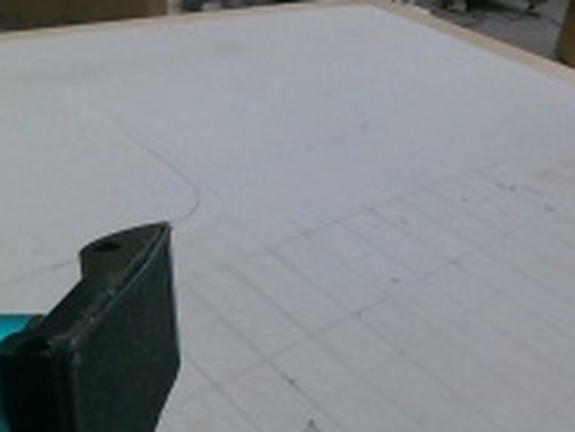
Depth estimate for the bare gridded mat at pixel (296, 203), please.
Approximately 300 millimeters.

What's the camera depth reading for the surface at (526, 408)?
I'd estimate 207 millimeters.

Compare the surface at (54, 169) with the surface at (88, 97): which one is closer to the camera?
The surface at (54, 169), it seems.

